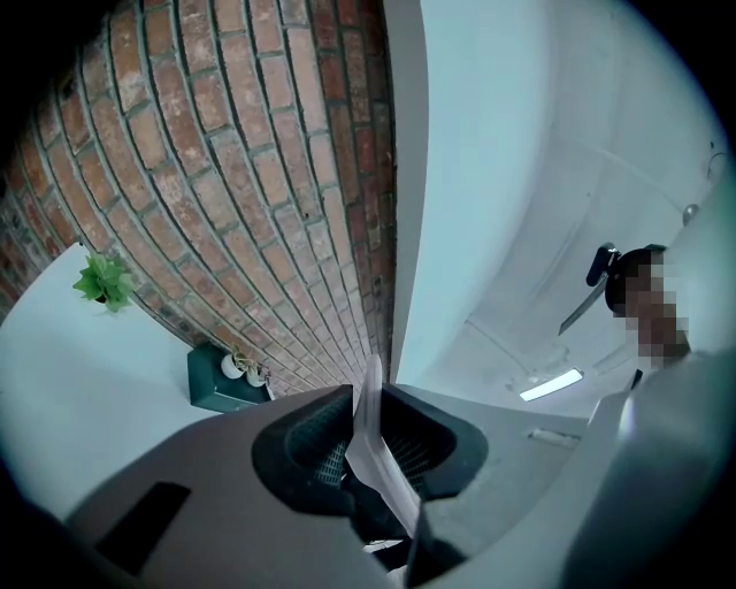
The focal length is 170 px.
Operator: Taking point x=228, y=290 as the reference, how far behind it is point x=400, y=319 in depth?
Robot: around 48.9cm
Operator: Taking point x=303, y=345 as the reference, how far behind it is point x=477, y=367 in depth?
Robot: around 226.8cm
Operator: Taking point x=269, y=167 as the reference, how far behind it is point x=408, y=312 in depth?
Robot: around 46.0cm
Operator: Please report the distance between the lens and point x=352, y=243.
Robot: around 51.3cm
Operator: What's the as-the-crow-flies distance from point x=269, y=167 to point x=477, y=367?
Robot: around 390.7cm
